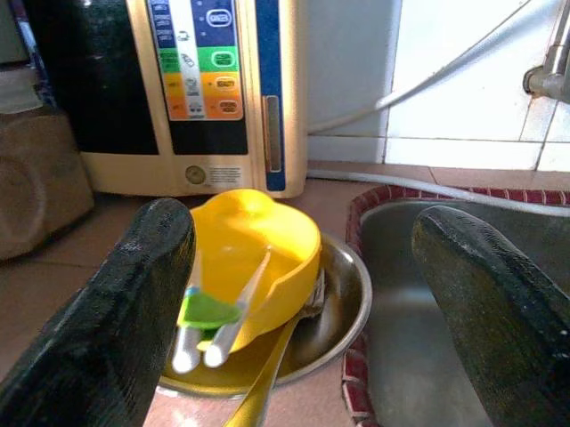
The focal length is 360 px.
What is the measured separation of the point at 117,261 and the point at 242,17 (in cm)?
26.3

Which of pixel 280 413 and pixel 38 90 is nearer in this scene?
pixel 280 413

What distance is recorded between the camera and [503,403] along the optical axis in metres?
0.069

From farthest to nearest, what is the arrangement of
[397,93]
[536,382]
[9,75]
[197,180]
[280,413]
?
[397,93], [197,180], [9,75], [280,413], [536,382]

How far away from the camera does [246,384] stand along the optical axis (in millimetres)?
169

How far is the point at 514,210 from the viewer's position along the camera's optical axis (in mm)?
396

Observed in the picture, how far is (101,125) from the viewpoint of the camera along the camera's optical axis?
1.095ft

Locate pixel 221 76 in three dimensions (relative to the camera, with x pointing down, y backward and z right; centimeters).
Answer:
(-11.4, -30.0, -5.6)

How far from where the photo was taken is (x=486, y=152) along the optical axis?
1.521 feet

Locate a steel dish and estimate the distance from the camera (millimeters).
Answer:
[343,306], 230 millimeters

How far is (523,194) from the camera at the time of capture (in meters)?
0.409

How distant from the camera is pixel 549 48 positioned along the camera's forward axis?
39.2 cm

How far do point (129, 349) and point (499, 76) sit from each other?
0.489 metres

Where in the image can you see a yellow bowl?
(253, 253)

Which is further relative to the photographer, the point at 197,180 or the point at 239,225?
the point at 197,180

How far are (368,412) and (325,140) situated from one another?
1.174ft

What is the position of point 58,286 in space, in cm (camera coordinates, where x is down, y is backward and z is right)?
(5.6, -27.4, -17.6)

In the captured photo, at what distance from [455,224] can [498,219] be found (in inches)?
14.51

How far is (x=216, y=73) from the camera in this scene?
30.0cm
